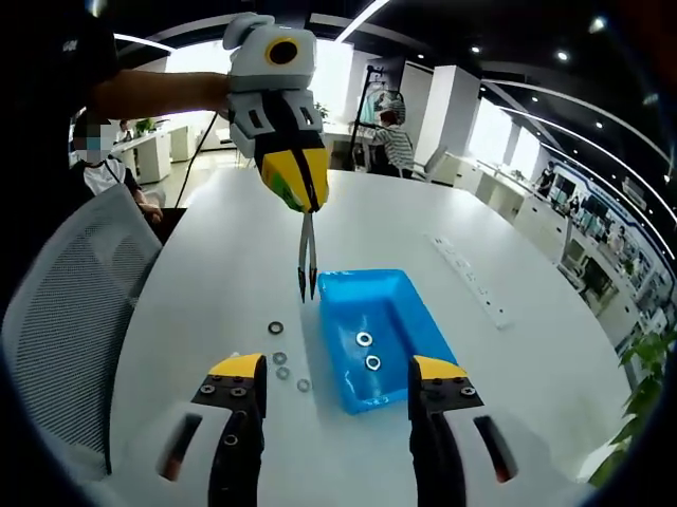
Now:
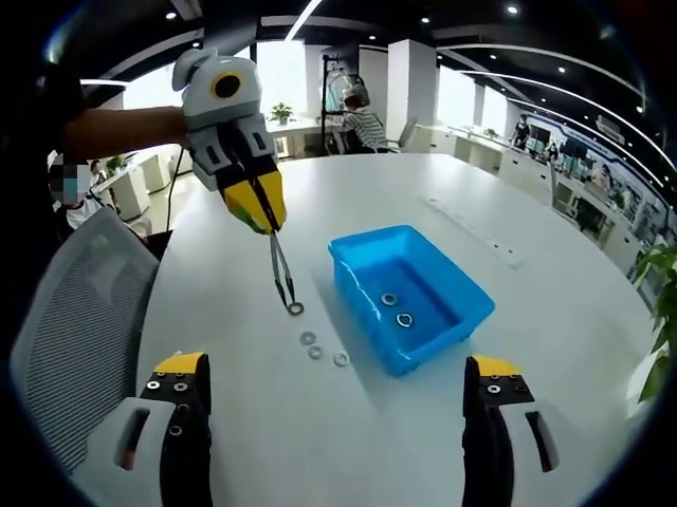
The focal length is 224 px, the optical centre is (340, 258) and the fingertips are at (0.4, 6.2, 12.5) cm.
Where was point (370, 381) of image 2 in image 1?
[326, 412]
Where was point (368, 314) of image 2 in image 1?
[337, 353]
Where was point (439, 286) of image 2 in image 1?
[415, 338]
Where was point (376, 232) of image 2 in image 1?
[367, 272]
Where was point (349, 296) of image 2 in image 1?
[326, 328]
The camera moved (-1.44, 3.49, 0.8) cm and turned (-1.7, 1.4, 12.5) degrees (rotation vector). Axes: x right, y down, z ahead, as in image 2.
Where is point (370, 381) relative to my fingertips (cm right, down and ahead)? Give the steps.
Match in image 1: (326, 412)
Lens distortion: too large to triangulate
Estimated depth ≈ 18.2 cm
Right of the camera ≈ 2.8 cm
Down from the camera ≈ 11.4 cm
Offset = (right, down, depth) − fingertips = (2.8, 11.4, 18.2) − (0.4, 6.2, 12.5) = (2.4, 5.2, 5.7) cm
Would closing now pinch that exact spot? no
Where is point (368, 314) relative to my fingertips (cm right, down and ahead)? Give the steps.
Match in image 1: (337, 353)
Lens distortion: too large to triangulate
Estimated depth ≈ 20.3 cm
Right of the camera ≈ 2.7 cm
Down from the camera ≈ 5.2 cm
Offset = (right, down, depth) − fingertips = (2.7, 5.2, 20.3) − (0.4, 6.2, 12.5) = (2.3, -1.0, 7.8) cm
Would closing now pinch that exact spot? no
